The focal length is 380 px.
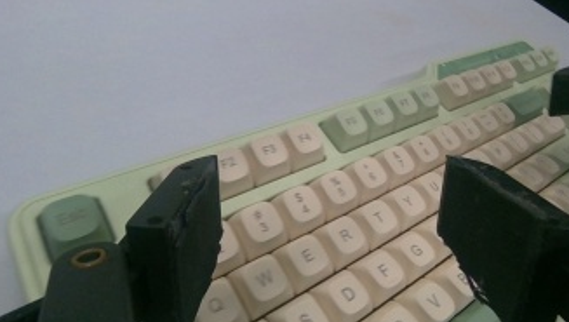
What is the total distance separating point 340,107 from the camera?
19.6 centimetres

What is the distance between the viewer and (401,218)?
160mm

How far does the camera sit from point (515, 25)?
403 mm

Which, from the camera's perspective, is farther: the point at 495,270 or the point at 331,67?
the point at 331,67

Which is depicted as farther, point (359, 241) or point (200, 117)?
point (200, 117)

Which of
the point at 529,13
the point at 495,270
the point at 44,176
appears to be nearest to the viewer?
the point at 495,270

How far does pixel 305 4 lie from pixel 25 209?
0.271 meters

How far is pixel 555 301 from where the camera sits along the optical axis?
6.7 cm

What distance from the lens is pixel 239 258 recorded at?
13.0 centimetres

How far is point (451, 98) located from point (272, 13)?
160mm

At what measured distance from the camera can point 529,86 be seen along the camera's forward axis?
260mm

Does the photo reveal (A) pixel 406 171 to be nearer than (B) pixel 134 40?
Yes

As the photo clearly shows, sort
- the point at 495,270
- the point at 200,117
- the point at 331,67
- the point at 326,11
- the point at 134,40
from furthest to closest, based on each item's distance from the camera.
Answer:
the point at 326,11
the point at 331,67
the point at 134,40
the point at 200,117
the point at 495,270

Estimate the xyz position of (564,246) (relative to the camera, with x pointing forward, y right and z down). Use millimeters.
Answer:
(64, 49, 15)

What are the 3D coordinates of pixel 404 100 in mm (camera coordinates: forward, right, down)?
(200, 64, -32)

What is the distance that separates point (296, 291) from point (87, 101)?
0.153 meters

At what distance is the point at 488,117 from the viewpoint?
21.4cm

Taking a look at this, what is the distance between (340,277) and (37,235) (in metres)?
0.103

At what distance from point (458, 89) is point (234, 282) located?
0.172 m

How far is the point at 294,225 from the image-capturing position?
14.3 centimetres

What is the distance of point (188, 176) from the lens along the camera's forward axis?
0.289 feet

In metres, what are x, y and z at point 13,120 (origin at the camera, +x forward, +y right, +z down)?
(0.187, -0.133, -0.019)

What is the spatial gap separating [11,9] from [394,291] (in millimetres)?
274
